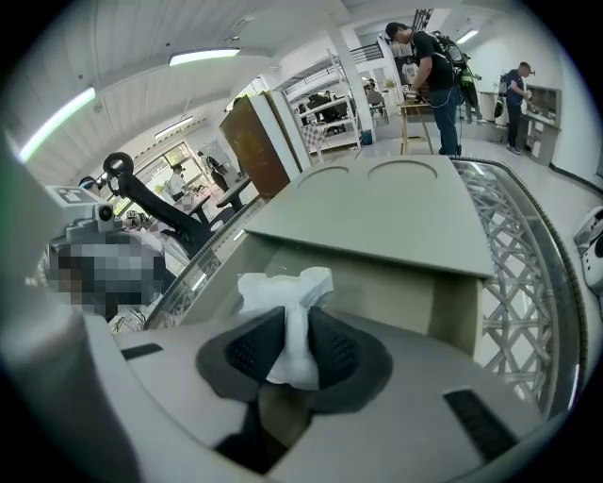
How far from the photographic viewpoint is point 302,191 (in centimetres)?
19.4

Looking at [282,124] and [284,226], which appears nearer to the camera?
[284,226]

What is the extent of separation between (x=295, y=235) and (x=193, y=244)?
0.922 meters

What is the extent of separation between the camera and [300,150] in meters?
0.284

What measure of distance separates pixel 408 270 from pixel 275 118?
1.054 feet

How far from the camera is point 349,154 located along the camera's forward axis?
2.338 m

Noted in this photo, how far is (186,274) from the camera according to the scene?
0.917 ft

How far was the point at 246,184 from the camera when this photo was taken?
28.12 inches

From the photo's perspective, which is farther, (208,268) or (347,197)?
(208,268)

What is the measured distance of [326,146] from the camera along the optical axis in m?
2.807

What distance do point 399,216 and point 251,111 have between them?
0.283 m

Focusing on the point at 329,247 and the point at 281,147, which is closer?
the point at 329,247

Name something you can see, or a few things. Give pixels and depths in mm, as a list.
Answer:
- pale cardboard box (377, 212): 112 mm

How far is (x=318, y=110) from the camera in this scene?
2.646 m

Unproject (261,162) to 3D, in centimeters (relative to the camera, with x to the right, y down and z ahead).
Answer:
(-8.6, -17.0, 29.0)

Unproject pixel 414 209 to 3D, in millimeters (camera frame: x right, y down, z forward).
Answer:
(93, -24, 97)

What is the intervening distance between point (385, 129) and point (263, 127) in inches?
137.04

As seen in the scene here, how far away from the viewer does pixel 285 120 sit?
238 mm
